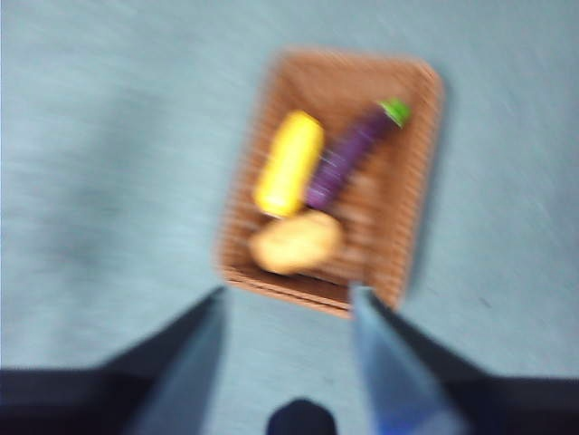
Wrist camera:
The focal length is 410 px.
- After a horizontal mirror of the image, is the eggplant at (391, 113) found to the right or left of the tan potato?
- Left
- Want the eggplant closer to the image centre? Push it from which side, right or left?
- Right
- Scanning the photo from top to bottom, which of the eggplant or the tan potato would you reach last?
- The tan potato
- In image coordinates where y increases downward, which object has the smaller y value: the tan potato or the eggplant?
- The eggplant
